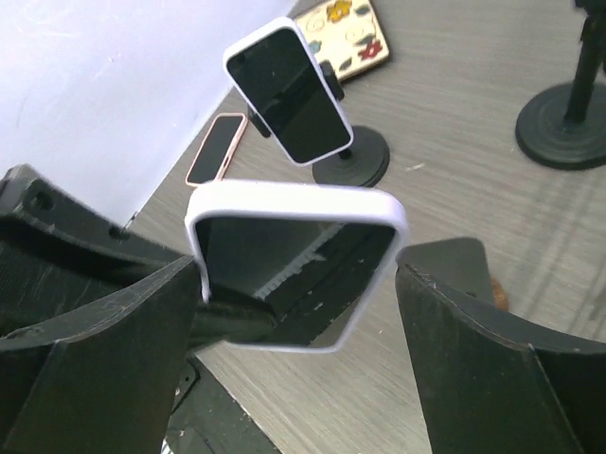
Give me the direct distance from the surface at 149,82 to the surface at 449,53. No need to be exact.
roughly 52 cm
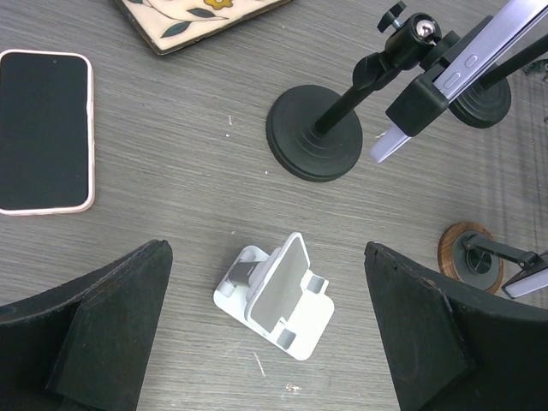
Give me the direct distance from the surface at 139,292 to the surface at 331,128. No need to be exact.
roughly 28 cm
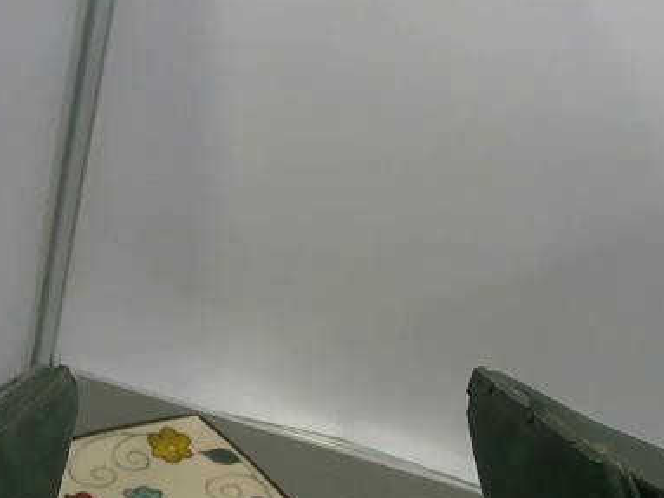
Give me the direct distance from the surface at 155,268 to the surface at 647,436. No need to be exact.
roughly 61 cm
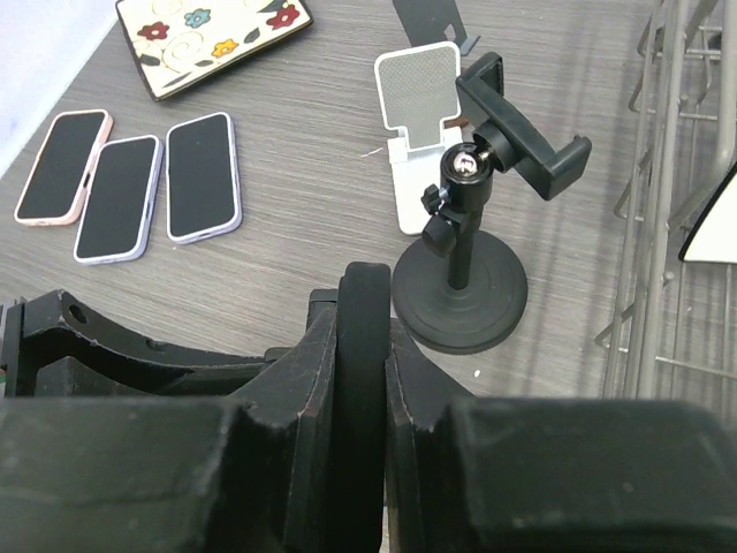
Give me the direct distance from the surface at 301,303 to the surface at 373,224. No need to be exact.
roughly 10 cm
